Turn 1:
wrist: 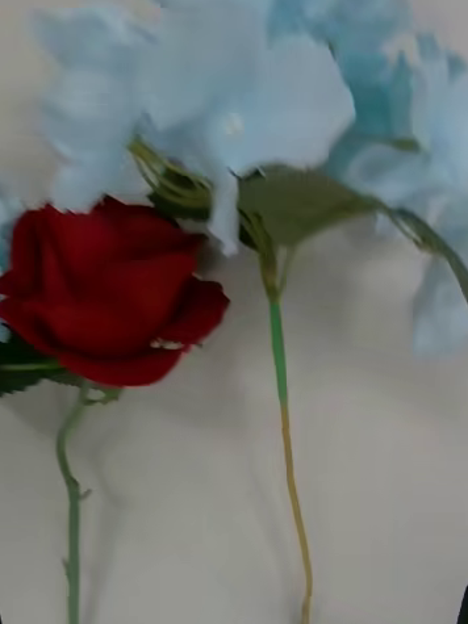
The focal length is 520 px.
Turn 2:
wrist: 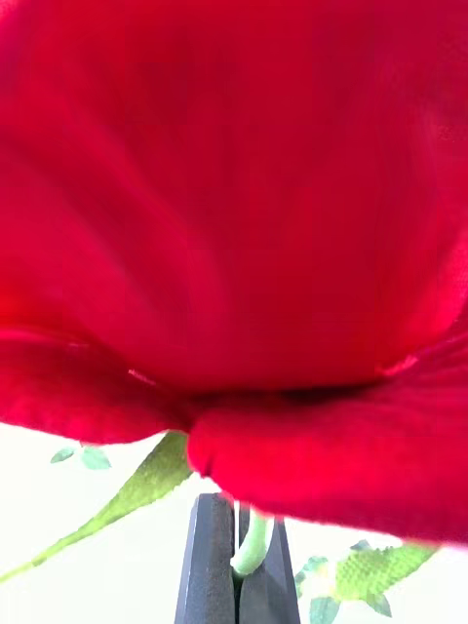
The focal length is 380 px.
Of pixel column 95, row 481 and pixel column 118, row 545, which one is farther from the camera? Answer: pixel column 95, row 481
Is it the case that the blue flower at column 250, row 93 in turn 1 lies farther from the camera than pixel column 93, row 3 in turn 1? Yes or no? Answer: No
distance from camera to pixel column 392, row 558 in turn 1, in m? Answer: 0.252
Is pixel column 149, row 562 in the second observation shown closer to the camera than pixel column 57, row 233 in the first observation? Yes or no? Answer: No
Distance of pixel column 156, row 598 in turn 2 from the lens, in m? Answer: 0.443
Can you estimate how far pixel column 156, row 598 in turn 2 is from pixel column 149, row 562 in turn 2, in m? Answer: 0.045
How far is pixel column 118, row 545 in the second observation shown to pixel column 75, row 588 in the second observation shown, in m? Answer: 0.065
